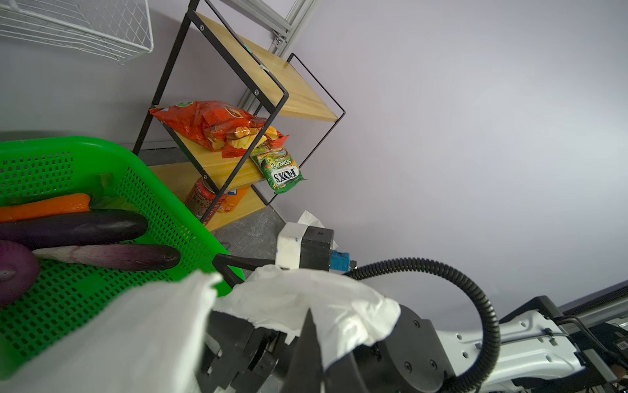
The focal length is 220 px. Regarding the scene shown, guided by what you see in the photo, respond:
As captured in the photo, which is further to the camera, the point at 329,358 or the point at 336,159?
the point at 336,159

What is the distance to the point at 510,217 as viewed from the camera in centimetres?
57.4

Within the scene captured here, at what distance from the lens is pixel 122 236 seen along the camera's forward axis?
0.367 meters

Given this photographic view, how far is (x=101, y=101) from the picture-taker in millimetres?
435

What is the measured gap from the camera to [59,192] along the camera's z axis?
36.5 cm

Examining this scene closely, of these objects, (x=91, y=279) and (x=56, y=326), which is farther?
(x=91, y=279)

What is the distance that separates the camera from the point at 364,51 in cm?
59.8

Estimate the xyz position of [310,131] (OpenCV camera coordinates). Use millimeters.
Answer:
(-23, -183, 693)

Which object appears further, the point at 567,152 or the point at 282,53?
the point at 282,53

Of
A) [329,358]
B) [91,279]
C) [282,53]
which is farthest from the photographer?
[282,53]

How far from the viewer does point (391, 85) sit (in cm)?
59.6

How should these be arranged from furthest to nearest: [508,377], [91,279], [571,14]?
[571,14], [91,279], [508,377]

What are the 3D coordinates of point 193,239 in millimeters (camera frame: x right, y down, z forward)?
(-226, 79, 401)

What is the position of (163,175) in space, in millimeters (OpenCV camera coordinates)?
(-363, -40, 517)

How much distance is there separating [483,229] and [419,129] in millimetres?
311

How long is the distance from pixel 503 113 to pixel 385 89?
0.932 ft

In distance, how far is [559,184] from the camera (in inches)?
20.55

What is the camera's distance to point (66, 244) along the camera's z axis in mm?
317

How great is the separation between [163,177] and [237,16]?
0.387m

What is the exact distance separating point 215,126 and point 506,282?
0.810 metres

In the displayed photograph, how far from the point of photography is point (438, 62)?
0.547 metres

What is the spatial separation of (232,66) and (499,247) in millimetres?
745

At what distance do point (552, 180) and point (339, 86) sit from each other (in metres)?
0.573
